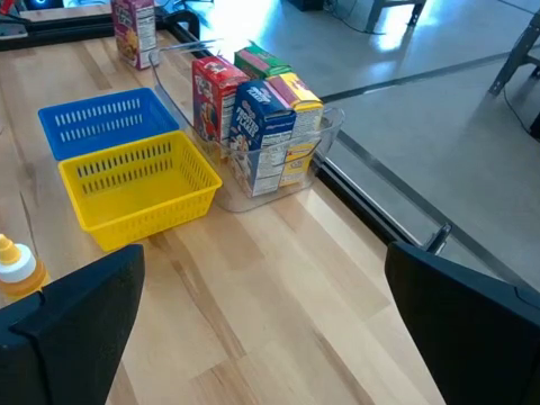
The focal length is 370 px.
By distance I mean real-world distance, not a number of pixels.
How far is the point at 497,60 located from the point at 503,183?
5.920ft

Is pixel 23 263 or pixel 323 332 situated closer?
pixel 23 263

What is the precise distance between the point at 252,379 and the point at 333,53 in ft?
9.753

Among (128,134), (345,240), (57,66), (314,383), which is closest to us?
(314,383)

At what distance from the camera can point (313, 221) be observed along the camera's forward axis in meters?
0.463

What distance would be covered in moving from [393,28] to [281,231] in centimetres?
361.6

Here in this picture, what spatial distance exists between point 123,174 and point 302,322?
273 millimetres

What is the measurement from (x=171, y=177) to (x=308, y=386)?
0.294 metres

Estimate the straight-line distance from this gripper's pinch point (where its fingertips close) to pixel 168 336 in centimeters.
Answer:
26.5

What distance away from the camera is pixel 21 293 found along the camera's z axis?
26.5cm

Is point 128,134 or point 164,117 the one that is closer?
point 164,117

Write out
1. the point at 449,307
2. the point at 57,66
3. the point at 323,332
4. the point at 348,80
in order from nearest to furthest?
the point at 449,307
the point at 323,332
the point at 57,66
the point at 348,80

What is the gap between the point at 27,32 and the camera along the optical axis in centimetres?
67.5

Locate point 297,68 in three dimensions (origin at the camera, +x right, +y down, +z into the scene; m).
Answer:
(0.196, -0.978, 2.681)

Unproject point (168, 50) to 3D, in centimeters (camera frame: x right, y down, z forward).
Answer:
(-20.1, -30.1, 70.4)

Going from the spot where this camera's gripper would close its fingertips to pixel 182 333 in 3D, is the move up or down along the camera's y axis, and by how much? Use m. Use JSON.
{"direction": "down", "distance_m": 0.105}

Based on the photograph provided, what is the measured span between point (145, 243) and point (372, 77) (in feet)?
8.723

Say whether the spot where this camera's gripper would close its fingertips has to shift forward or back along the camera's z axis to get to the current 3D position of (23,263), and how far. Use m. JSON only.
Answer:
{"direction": "forward", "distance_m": 0.147}

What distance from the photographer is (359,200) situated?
48.1 cm

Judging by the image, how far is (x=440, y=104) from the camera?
255.6 cm

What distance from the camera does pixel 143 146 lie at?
0.433 meters

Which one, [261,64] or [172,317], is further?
[261,64]

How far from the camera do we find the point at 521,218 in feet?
6.085

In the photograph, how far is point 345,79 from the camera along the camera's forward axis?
103.98 inches

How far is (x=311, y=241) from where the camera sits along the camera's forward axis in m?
0.439

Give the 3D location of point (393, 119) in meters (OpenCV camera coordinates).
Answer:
(0.760, -0.514, 2.339)

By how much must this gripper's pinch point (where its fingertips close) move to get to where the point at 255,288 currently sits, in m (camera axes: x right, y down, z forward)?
(-0.016, 0.072, 0.274)
